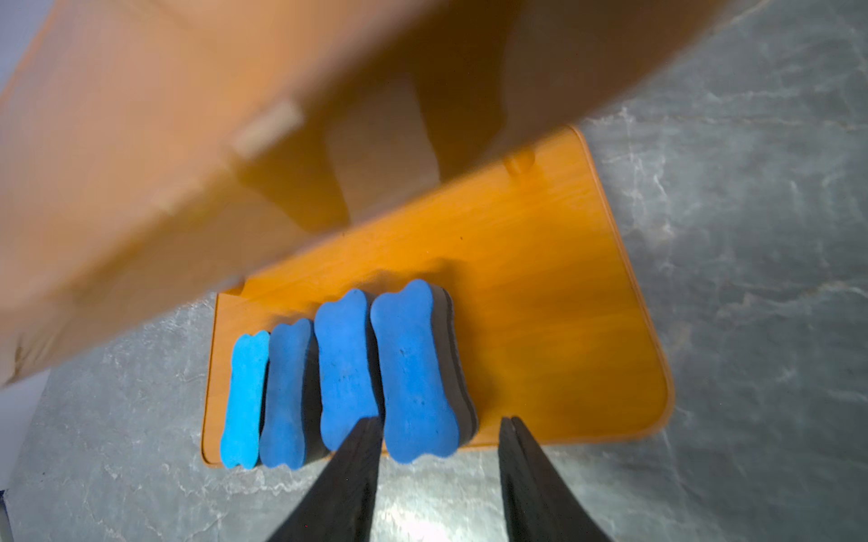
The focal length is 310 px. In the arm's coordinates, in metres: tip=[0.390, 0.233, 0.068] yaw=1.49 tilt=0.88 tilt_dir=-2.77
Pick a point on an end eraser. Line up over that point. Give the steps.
End eraser: at (418, 375)
Where the gripper would land: (468, 424)
Gap right in the image ~ -0.017 m
Gap up in the image ~ 0.017 m
Image right, in the arm's axes = (cos(yaw), sin(yaw)) = (cos(1.49), sin(1.49)) = (0.081, 0.997)
Image up, in the arm's axes = (-sin(yaw), cos(yaw)) = (-0.997, 0.081)
Move = gap right * image right + gap up * image up = -0.017 * (0.081, 0.997) + 0.017 * (-0.997, 0.081) = (-0.018, -0.016) m
New position = tip + move = (0.390, 0.233) + (-0.018, -0.016) = (0.372, 0.217) m
Length of the move = sqrt((-0.018)**2 + (-0.016)**2) = 0.024 m
Lined up before the move (within 0.02 m)? 0.024 >= 0.02, so no
